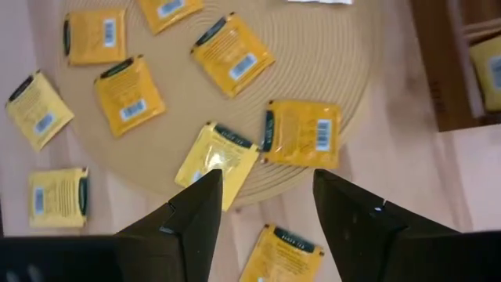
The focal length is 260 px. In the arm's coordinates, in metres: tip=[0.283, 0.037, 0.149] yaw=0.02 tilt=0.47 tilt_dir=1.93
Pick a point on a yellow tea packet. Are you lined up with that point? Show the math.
Yellow tea packet: pixel (39, 112)
Going straight down, the gripper lands at: (284, 170)
Gap right in the image ≈ -0.289 m
Gap up in the image ≈ 0.067 m
Image right, in the arm's axes = (cos(yaw), sin(yaw)) = (cos(0.02), sin(0.02)) = (1.000, 0.020)
Image up, in the arm's axes = (-sin(yaw), cos(yaw)) = (-0.020, 1.000)
Move = gap right × image right + gap up × image up = -0.289 × (1.000, 0.020) + 0.067 × (-0.020, 1.000) = (-0.290, 0.061) m
New position = tip + move = (0.283, 0.037) + (-0.290, 0.061) = (-0.007, 0.098) m
Distance to move = √((-0.290)² + 0.061²) = 0.296 m
Lined up (within 0.02 m)? 0.296 ≥ 0.02, so no
